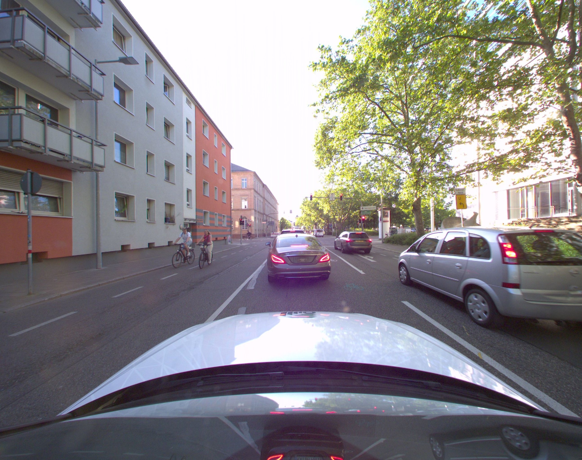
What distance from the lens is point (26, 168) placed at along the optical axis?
22.5 ft

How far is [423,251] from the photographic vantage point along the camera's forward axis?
17.2 feet

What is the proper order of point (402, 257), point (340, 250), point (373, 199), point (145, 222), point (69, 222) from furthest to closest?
point (373, 199) → point (340, 250) → point (145, 222) → point (69, 222) → point (402, 257)

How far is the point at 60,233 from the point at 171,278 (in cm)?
438

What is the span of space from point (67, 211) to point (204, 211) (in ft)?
40.7

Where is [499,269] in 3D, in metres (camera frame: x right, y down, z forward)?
(2.99, 0.58, 3.19)

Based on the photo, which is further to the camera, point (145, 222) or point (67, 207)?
point (145, 222)

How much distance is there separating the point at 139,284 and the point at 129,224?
5793 millimetres

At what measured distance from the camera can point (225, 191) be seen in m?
25.9

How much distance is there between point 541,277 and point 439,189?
19.3 meters

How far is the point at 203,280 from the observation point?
7194 mm

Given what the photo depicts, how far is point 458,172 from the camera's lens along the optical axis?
1679 centimetres

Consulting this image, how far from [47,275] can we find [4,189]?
2.93m

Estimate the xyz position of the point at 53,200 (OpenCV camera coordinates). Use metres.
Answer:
(-9.10, -1.03, 8.21)

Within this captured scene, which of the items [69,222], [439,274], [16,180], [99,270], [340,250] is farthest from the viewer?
[340,250]

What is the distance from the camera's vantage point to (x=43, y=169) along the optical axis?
730cm

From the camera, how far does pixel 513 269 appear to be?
3000 millimetres

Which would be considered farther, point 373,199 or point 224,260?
point 373,199

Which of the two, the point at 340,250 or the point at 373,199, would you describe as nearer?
the point at 340,250

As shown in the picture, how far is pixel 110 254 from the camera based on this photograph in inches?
396

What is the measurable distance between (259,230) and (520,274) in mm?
48851

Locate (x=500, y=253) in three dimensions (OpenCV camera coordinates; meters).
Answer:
(3.04, 0.35, 3.22)

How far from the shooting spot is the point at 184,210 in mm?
16503
